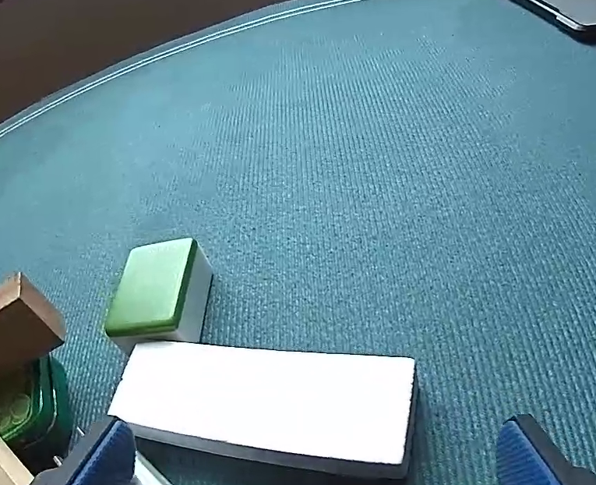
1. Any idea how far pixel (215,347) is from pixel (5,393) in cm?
8.7
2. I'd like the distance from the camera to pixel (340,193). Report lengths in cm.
19.8
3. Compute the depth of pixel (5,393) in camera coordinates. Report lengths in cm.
14.6
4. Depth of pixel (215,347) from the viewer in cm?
13.8
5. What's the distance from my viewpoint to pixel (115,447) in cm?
10.0
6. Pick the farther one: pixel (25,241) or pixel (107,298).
pixel (25,241)
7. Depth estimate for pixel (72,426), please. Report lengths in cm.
15.3
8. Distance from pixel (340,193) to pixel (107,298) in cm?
10.9
